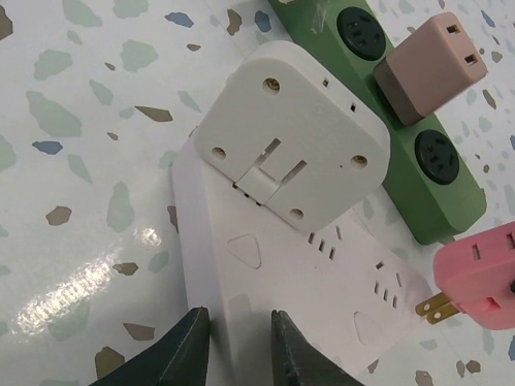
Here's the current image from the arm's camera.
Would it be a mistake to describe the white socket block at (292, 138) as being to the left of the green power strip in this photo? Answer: no
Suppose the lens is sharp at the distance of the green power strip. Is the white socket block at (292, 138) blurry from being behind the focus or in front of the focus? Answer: in front of the focus
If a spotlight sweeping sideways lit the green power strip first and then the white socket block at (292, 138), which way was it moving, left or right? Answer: left
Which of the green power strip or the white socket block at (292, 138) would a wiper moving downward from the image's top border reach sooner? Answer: the white socket block
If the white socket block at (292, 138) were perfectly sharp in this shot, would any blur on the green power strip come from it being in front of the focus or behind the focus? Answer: behind the focus
